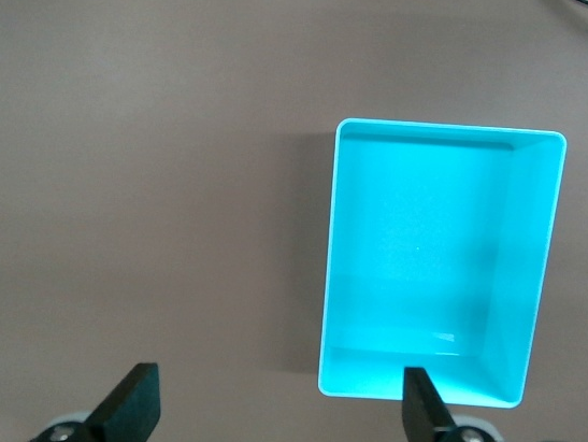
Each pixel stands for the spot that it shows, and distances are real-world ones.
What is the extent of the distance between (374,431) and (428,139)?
1.397 feet

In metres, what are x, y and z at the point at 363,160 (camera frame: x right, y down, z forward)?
(0.090, -0.078, 0.534)

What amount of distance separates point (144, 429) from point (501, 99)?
0.531m

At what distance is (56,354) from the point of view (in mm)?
615

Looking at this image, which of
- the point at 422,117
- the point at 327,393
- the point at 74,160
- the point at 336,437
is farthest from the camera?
the point at 336,437

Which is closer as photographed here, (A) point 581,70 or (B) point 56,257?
(A) point 581,70

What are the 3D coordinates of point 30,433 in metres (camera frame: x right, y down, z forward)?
(-0.399, 0.323, 0.643)

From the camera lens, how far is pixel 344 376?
51.8 cm

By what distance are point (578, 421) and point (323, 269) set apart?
0.436 m

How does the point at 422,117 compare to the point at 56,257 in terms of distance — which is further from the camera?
the point at 56,257

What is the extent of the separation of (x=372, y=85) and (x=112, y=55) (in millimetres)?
331

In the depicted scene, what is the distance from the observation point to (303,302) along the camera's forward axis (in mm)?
575

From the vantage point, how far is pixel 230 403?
0.611 metres

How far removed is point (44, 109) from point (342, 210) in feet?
1.344

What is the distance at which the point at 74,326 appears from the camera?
0.605 meters

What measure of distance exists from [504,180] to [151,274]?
1.611ft

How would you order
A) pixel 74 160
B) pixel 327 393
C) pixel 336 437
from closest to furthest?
1. pixel 327 393
2. pixel 74 160
3. pixel 336 437

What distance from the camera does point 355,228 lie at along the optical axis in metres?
0.552

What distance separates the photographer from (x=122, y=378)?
0.615 meters

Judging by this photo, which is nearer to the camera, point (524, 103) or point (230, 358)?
point (524, 103)

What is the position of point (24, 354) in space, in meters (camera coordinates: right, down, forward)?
(-0.393, 0.195, 0.619)

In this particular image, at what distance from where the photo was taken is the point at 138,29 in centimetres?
52.5

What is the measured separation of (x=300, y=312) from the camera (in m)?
0.578
